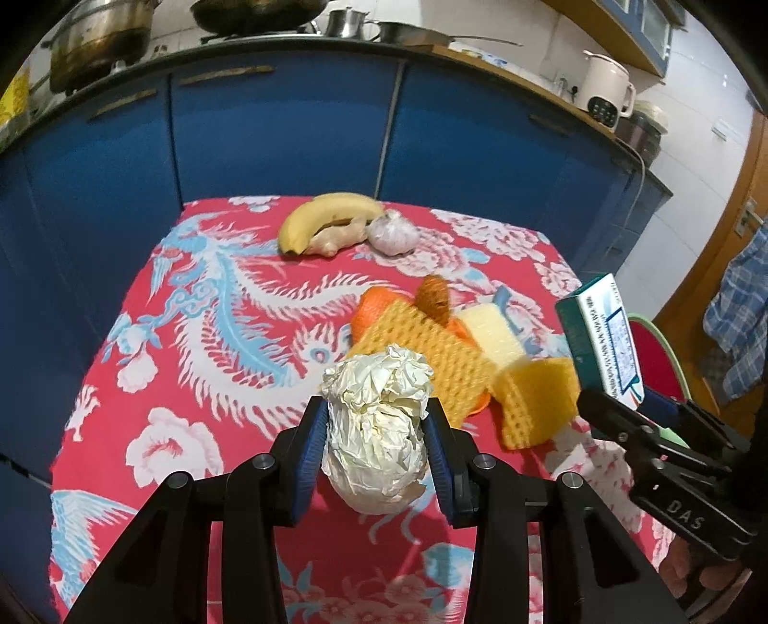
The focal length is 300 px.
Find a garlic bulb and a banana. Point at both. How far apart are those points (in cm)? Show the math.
Garlic bulb: pixel (391, 230), depth ≈ 29.1 cm
Banana: pixel (326, 216), depth ≈ 31.1 cm
Difference in the image plane ≈ 7.5 cm
Depth difference = 31.1 - 29.1 = 2.0 cm
Total distance = √(difference in the image plane² + depth difference²) = √(7.5² + 2.0²) = 7.8 cm
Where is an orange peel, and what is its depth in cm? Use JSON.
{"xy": [432, 293], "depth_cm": 18.0}
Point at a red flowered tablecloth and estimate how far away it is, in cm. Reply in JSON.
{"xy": [192, 384], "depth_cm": 18.0}
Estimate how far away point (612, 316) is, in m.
0.131
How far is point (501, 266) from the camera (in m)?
0.343
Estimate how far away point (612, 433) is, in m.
0.109
